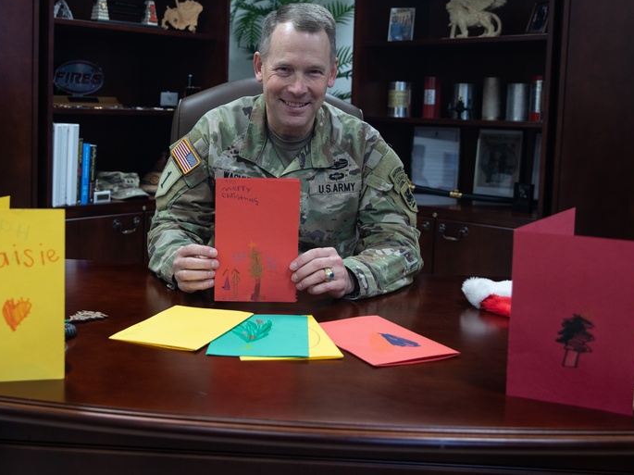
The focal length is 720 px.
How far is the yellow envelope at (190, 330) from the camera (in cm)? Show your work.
Edge pixels: (110, 338), (252, 313)
Actual size ≈ 23.6 cm
Apparent size = √((252 - 110)² + (338 - 313)²) = 144 px
Depth = focal length · actual size / apparent size = 720 · 23.6 / 144 = 118.0 cm
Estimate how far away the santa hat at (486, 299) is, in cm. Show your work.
Edge pixels: (461, 290), (512, 290)
Actual size ≈ 9.5 cm
Apparent size = 512 - 461 = 51 px
Depth = focal length · actual size / apparent size = 720 · 9.5 / 51 = 134.1 cm
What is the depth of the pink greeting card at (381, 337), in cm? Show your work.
Edge pixels: (321, 323), (458, 354)
Actual size ≈ 22.1 cm
Apparent size = √((458 - 321)² + (354 - 323)²) = 140 px
Depth = focal length · actual size / apparent size = 720 · 22.1 / 140 = 113.7 cm
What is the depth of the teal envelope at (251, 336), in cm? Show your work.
Edge pixels: (208, 344), (309, 345)
Actual size ≈ 15.8 cm
Apparent size = √((309 - 208)² + (345 - 344)²) = 101 px
Depth = focal length · actual size / apparent size = 720 · 15.8 / 101 = 112.6 cm
